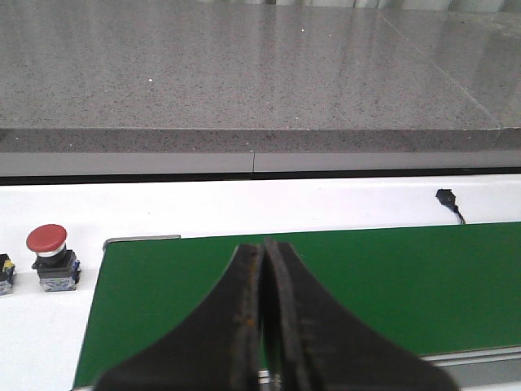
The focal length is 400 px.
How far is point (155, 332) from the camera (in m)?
0.35
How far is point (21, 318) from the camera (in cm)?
42.4
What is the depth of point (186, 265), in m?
0.41
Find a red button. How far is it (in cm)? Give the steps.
Pixel: (45, 239)
Edges: (27, 238), (65, 238)
Apparent size = 65 − 27 = 38 px
True size ≈ 3.7 cm
Distance = focal length × true size / apparent size = 400 × 3.7 / 38 = 38.9 cm
